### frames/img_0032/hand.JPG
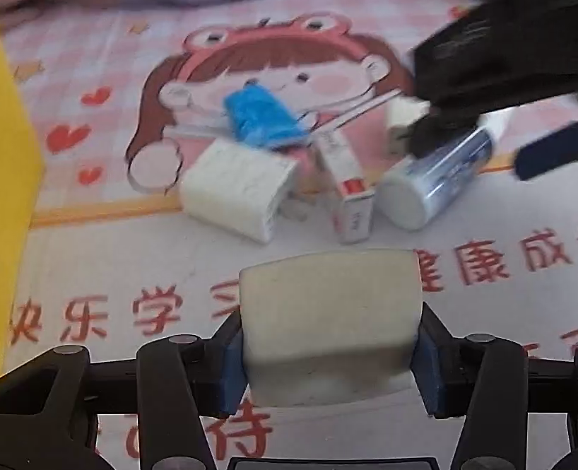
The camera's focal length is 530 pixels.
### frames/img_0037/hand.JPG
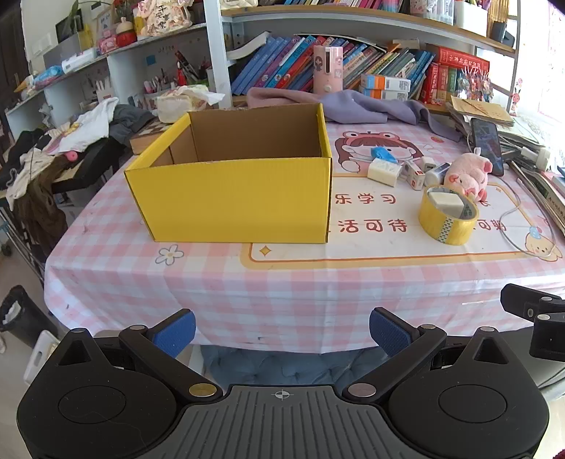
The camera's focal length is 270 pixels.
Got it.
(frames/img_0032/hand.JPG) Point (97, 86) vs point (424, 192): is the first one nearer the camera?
no
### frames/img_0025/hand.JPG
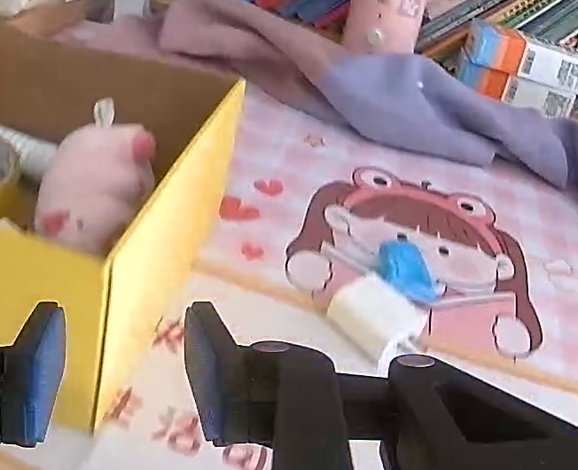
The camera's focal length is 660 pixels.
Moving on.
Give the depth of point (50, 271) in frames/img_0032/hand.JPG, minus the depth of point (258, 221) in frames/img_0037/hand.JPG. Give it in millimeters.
-57 millimeters
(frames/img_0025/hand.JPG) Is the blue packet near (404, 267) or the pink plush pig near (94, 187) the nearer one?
the pink plush pig
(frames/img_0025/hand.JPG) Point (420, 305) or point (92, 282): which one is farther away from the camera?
point (420, 305)
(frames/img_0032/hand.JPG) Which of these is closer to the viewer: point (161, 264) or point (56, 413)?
point (56, 413)
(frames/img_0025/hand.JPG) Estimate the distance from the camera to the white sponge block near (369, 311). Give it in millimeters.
420 millimeters
